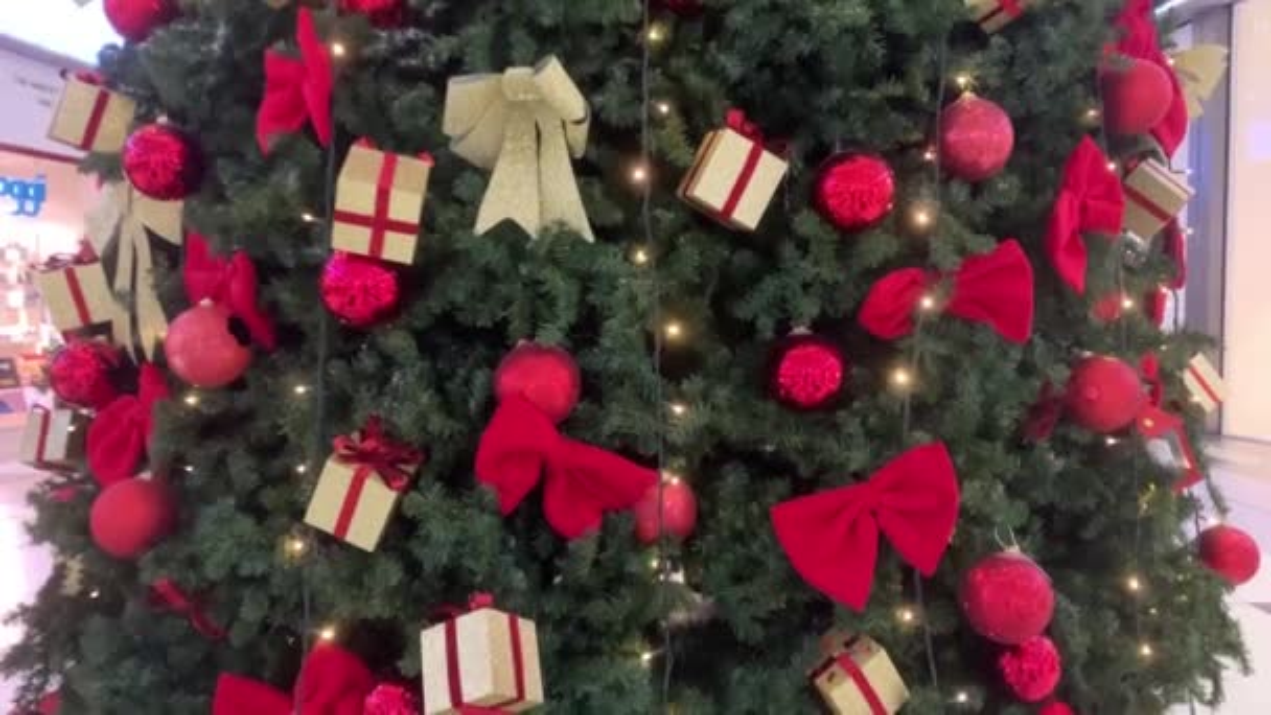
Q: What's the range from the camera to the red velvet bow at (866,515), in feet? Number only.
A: 6.3
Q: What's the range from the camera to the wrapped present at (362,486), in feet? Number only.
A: 6.2
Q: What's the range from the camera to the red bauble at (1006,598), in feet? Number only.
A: 6.4
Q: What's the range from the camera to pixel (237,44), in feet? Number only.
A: 7.1
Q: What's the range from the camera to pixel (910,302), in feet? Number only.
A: 6.5
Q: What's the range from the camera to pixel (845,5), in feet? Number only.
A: 6.4
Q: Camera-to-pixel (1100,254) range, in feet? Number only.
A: 7.2
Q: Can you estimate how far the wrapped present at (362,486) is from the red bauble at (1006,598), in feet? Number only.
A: 3.1
